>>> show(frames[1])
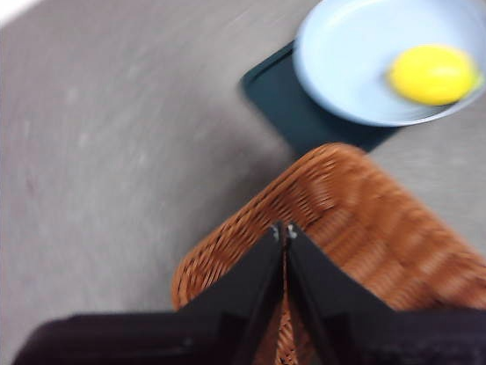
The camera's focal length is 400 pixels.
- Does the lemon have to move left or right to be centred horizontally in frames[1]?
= left
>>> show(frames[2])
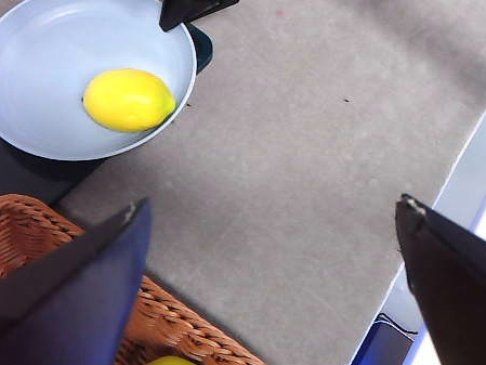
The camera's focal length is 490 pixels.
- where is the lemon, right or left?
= left
